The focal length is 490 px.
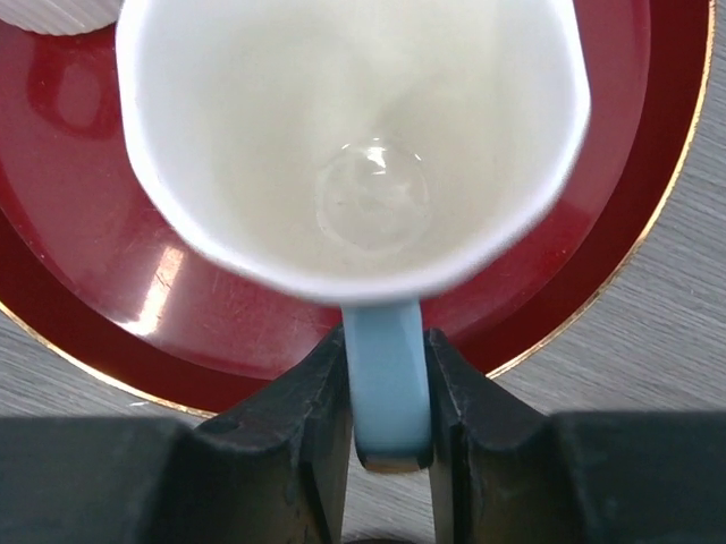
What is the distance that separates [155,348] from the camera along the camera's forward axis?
20.4cm

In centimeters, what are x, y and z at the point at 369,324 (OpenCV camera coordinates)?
(0.2, 1.1, 10.0)

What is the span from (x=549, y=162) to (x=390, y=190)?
0.129 feet

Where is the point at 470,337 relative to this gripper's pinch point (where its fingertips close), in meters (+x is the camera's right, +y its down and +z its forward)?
(0.037, 0.007, 0.051)

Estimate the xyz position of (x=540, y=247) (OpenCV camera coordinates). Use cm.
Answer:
(7.4, -1.0, 20.0)

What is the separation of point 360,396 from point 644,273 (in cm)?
15.9

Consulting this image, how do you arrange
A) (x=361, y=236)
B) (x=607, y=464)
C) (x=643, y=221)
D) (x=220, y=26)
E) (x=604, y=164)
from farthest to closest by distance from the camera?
(x=604, y=164) > (x=643, y=221) > (x=361, y=236) > (x=220, y=26) > (x=607, y=464)

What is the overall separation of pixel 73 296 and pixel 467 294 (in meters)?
0.16

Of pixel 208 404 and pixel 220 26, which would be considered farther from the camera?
pixel 208 404

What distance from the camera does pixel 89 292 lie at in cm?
20.5

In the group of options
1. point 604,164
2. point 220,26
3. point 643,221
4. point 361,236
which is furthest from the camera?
point 604,164

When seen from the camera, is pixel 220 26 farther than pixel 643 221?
No

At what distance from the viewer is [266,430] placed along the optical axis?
0.243 ft

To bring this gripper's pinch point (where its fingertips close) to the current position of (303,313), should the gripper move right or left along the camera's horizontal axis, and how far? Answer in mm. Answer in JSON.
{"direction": "left", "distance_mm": 32}

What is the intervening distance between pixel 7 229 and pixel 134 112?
0.16 meters

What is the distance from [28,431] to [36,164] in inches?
8.18

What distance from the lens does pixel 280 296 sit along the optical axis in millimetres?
205

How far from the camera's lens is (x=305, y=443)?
7.3 cm

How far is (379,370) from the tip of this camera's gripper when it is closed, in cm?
4.9

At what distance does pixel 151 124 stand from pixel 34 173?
15.5 cm

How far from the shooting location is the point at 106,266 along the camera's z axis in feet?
0.67

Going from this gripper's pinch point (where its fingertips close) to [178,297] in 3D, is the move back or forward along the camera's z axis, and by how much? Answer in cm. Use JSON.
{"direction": "forward", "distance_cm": 5.6}

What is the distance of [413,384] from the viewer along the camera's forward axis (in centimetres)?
10.0

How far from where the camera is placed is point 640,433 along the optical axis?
3.1 centimetres

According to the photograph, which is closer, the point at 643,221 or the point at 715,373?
the point at 643,221

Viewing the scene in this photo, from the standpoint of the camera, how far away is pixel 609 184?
0.20 metres

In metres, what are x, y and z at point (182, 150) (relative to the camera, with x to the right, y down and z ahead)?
(-0.031, -0.021, 0.088)
